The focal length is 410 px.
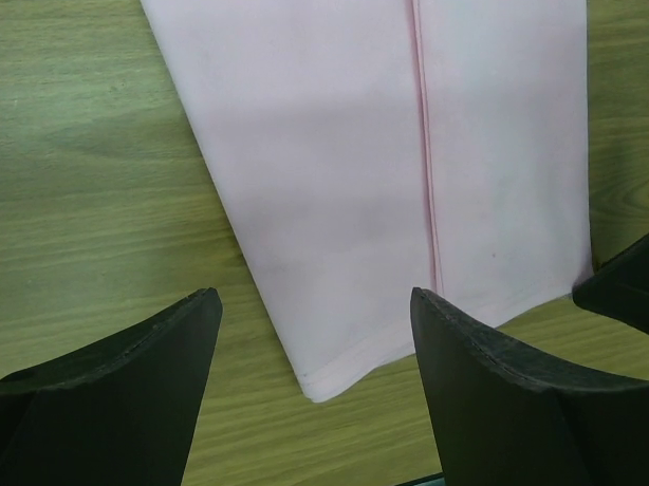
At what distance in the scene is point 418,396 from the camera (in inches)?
10.50

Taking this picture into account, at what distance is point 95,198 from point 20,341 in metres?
0.080

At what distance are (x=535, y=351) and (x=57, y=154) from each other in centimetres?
19.8

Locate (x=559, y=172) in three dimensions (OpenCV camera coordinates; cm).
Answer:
(14.3, -4.3, 24.8)

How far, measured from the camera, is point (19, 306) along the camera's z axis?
7.64 inches

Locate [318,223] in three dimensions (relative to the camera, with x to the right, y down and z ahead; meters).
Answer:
(-0.003, -0.010, 0.219)

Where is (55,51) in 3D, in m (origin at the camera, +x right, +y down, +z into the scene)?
(-0.111, -0.079, 0.172)

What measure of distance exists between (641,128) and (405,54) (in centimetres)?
16.7

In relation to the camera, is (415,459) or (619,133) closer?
(619,133)

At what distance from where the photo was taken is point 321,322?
0.771ft

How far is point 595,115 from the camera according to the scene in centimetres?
24.5

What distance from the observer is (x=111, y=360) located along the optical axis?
3.29 inches

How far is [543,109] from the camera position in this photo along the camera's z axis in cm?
23.4

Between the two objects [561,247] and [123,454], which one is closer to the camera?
[123,454]

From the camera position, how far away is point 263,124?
0.200 metres

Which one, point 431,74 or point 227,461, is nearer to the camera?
point 431,74

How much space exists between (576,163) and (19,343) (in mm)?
321

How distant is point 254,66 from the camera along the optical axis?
0.630ft

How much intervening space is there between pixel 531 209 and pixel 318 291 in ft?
0.457

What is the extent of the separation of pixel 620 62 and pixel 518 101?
7.1cm

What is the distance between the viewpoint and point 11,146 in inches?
6.97

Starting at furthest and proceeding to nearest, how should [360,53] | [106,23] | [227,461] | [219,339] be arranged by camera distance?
[227,461] → [219,339] → [360,53] → [106,23]

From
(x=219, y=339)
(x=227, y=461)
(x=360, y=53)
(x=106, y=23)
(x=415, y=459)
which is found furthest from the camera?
(x=415, y=459)
